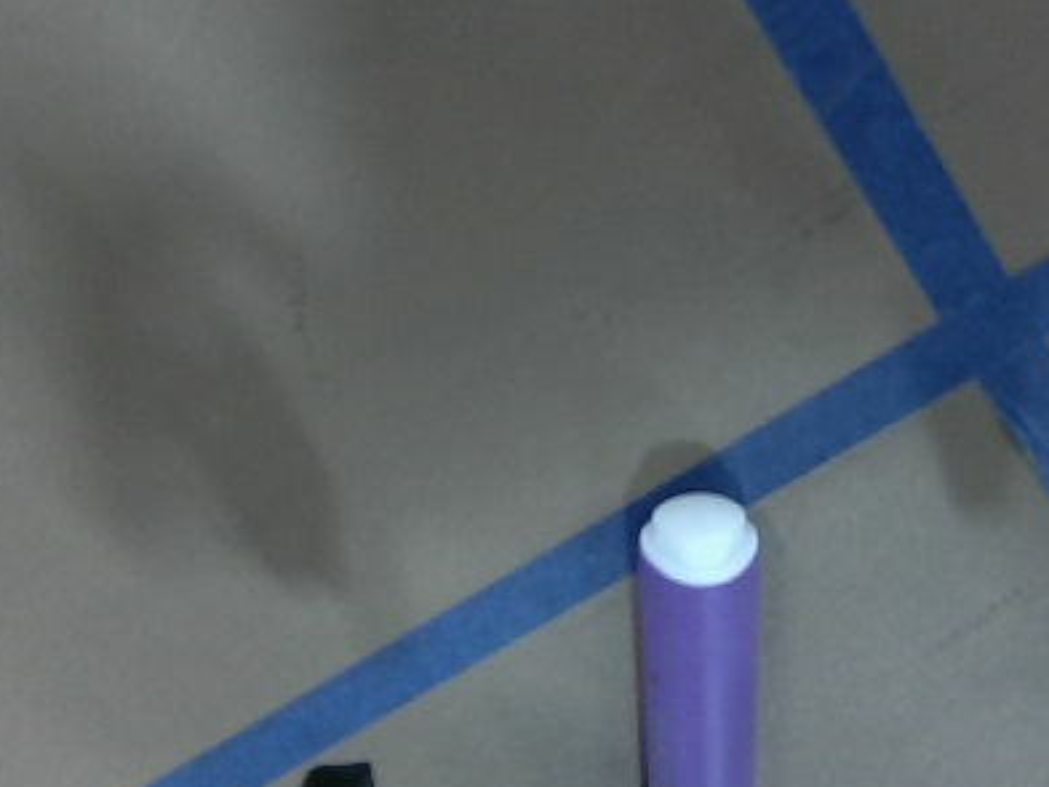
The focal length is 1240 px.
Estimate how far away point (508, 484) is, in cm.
16.3
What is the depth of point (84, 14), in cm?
13.4
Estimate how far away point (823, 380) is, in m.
0.16
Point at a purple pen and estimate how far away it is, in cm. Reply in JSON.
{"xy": [700, 574], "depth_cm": 15.6}
